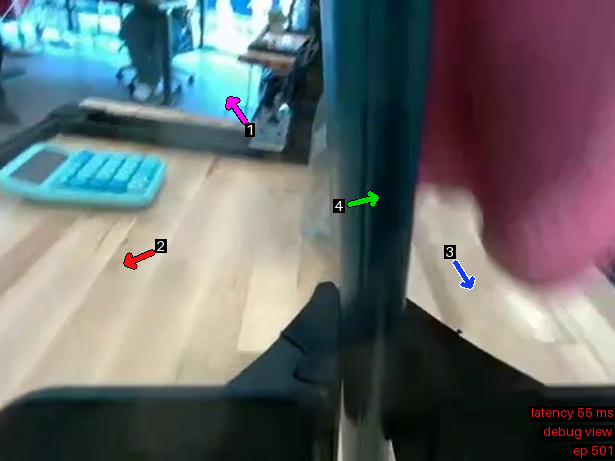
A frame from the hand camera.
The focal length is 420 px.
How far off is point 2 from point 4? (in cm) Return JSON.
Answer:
{"answer_cm": 37.0}
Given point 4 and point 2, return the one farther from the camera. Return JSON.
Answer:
{"answer": "point 2"}
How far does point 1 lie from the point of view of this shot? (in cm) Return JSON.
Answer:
{"answer_cm": 316.9}
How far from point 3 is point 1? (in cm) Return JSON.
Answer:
{"answer_cm": 303.4}
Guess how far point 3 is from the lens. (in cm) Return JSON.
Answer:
{"answer_cm": 42.6}
